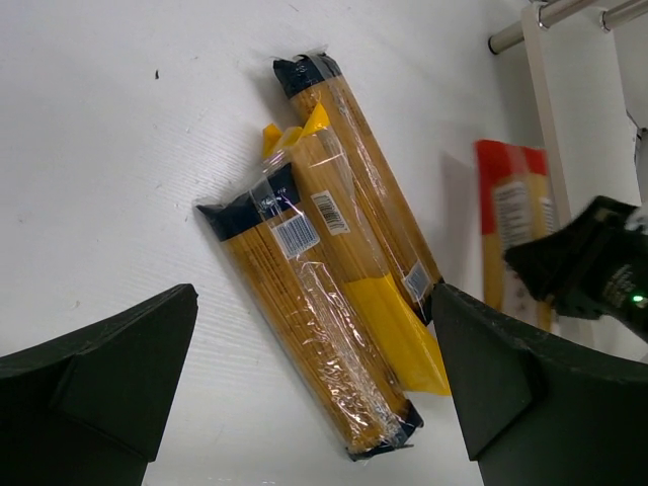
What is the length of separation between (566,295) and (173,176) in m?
0.324

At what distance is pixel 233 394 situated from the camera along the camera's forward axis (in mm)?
318

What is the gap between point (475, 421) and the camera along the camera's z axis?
0.105m

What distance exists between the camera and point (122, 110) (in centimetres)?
28.2

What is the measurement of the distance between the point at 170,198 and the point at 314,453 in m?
0.252

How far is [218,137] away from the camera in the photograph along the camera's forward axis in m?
0.319

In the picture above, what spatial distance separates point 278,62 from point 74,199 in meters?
0.184

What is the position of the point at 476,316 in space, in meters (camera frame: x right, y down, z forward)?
(0.040, 0.018, 0.105)

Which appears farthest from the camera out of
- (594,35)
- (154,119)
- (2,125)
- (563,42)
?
(594,35)

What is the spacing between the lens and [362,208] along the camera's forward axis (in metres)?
0.349

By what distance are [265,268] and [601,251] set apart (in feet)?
0.838

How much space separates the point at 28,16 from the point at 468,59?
1.470 ft

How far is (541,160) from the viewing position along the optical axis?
0.412m

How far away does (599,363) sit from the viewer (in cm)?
7.0

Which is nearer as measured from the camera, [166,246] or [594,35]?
[166,246]

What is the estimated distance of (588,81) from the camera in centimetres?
51.3

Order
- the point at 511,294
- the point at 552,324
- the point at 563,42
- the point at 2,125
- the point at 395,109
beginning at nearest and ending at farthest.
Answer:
1. the point at 2,125
2. the point at 552,324
3. the point at 511,294
4. the point at 395,109
5. the point at 563,42

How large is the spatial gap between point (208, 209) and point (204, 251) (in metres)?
0.034

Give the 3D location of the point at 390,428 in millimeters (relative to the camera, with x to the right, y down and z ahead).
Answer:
(57, 161, 353)

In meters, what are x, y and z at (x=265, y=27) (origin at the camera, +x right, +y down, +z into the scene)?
(-0.054, -0.194, 0.345)

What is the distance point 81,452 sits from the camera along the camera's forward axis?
8.5 centimetres

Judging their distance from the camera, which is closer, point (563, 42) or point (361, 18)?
point (361, 18)

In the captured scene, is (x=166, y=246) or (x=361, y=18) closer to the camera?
(x=166, y=246)
